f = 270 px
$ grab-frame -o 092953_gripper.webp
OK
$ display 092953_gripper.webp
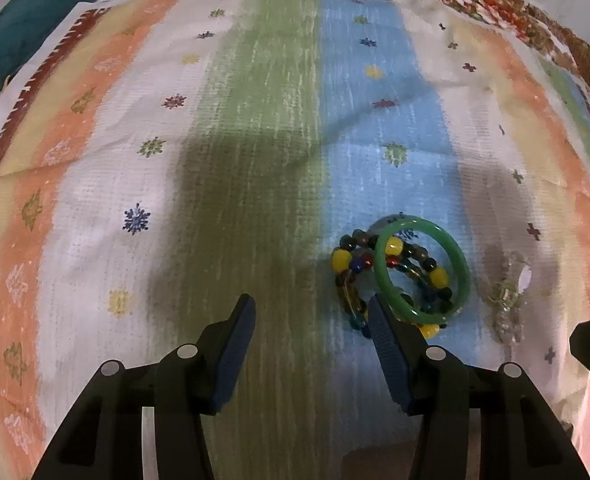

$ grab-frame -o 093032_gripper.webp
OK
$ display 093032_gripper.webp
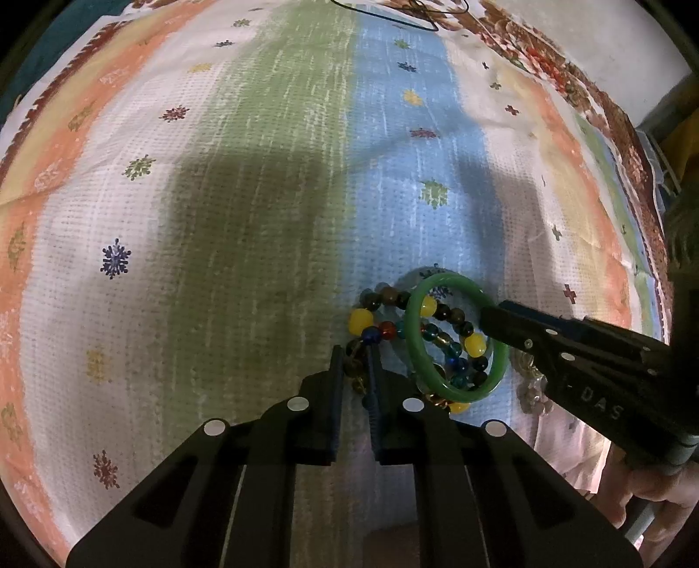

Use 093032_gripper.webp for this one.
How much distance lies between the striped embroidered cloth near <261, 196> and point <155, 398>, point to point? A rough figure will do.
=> about 12 centimeters
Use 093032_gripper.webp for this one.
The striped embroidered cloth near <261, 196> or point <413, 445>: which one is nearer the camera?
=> point <413, 445>
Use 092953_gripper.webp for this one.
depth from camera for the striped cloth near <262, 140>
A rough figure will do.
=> about 19 centimeters
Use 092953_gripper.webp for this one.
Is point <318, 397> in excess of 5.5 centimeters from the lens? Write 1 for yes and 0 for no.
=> 1
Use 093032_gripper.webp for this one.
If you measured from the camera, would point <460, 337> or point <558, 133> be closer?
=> point <460, 337>
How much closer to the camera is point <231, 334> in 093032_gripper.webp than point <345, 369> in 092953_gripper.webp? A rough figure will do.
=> 3 centimeters
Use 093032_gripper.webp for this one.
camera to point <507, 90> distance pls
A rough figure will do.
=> about 25 centimeters
